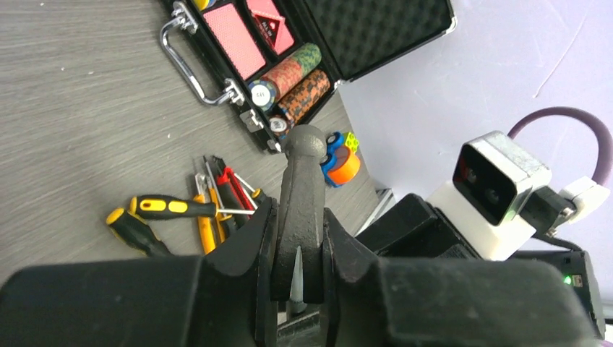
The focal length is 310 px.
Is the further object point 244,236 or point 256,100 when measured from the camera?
point 256,100

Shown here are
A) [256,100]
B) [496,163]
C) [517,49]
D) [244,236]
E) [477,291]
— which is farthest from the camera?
[517,49]

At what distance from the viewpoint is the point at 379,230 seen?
19.9cm

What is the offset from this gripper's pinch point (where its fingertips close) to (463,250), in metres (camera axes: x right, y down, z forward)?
(0.093, 0.025, 0.027)

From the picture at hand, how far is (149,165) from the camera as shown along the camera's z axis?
0.326 m

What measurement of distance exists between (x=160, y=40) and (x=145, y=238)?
0.219m

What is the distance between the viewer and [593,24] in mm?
441

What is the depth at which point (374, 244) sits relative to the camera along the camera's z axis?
19.5 cm

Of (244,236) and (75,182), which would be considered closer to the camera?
(244,236)

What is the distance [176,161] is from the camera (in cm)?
34.9

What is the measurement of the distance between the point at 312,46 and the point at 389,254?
0.399 meters

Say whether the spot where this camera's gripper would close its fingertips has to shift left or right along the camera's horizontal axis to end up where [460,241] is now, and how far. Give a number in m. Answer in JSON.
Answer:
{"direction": "right", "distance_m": 0.094}

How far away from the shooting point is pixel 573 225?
0.547 meters

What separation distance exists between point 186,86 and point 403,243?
0.308 m

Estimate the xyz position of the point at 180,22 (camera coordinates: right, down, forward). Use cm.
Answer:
(-14.1, -16.9, 34.7)

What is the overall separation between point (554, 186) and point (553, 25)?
0.899ft

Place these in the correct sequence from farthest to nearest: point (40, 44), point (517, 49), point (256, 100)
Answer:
point (517, 49) > point (256, 100) > point (40, 44)

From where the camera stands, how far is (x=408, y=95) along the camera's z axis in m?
0.615

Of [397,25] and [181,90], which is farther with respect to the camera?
[397,25]

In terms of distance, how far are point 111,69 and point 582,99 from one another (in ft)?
2.131

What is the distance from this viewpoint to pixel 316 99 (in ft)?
1.636

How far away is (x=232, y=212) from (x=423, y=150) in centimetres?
45.3

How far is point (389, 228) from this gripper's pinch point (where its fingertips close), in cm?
7.4

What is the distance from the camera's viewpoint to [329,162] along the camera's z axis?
525 mm

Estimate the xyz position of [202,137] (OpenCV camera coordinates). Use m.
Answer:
(-0.126, -0.044, 0.378)

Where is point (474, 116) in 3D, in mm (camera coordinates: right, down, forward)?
(310, -106, 573)

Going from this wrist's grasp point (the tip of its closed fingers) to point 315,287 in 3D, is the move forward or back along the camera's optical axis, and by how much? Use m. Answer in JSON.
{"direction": "back", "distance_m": 0.059}
